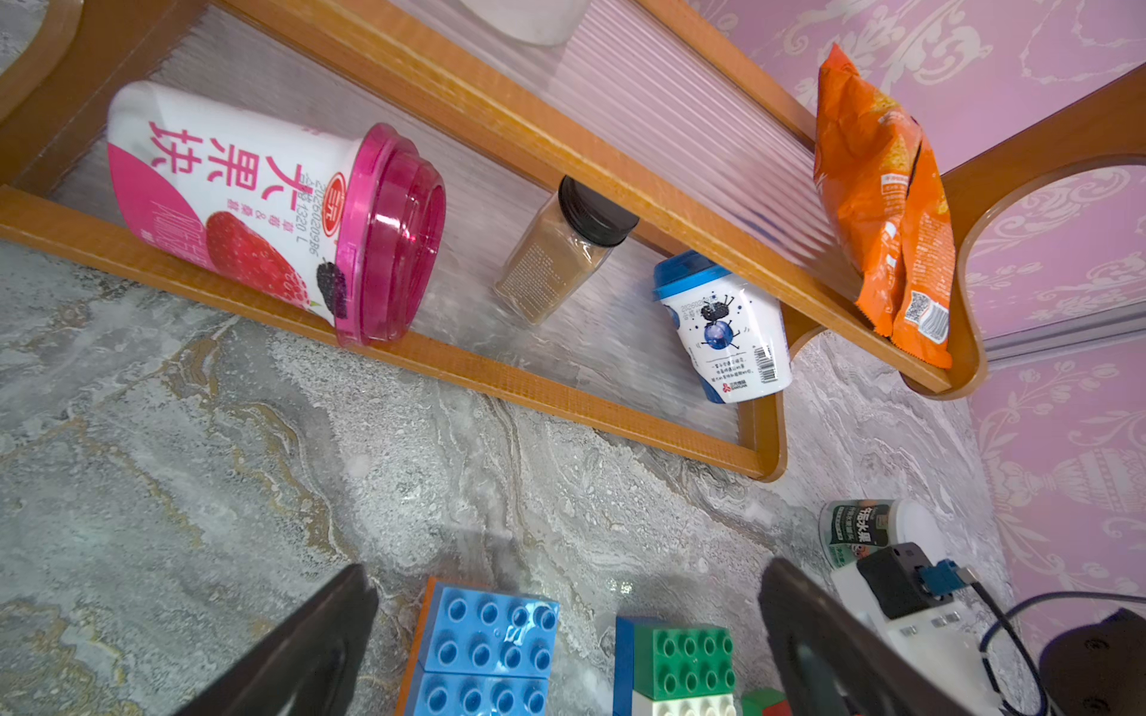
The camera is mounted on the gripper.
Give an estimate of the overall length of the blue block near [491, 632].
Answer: roughly 6.5 centimeters
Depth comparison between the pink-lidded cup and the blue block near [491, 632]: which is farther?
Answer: the blue block
